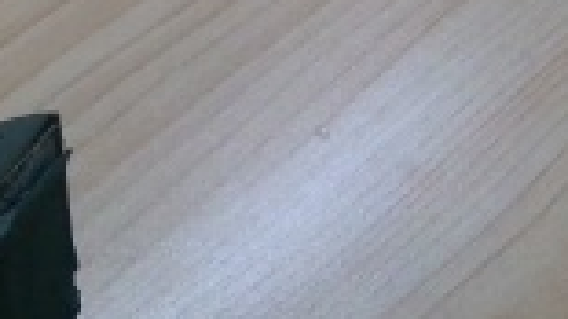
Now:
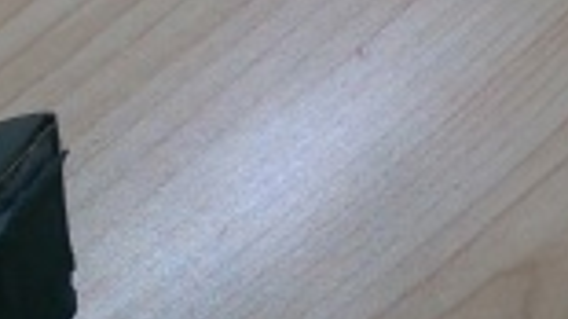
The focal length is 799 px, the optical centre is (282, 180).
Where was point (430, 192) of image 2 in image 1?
[385, 268]
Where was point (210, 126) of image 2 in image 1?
[173, 209]
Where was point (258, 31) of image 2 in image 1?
[222, 114]
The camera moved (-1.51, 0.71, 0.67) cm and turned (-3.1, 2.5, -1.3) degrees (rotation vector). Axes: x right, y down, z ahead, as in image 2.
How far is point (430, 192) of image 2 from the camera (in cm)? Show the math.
In image 1: (385, 268)
Lens distortion: small
With the camera's turn undone = (385, 268) rotated by (3.1, -2.5, 1.3) degrees = (348, 226)
Disparity in x = 348 - 430 = -82 px
Pixels from centre = 348 - 282 = 66 px
Depth = (focal length * move right - pixels from centre * move ahead) / disparity = (799 * (-1.51) - 66 * 0.67) / (-82) = (-1206.49 - 44.22) / (-82) = -1250.71 / (-82) = 15.3 cm
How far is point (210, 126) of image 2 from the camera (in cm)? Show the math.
In image 1: (173, 209)
Lens distortion: small
With the camera's turn undone = (173, 209) rotated by (3.1, -2.5, 1.3) degrees = (137, 163)
Disparity in x = 137 - 210 = -73 px
Pixels from centre = 137 - 282 = -145 px
Depth = (focal length * move right - pixels from centre * move ahead) / disparity = (799 * (-1.51) - (-145) * 0.67) / (-73) = (-1206.49 - (-97.15)) / (-73) = -1109.34 / (-73) = 15.2 cm
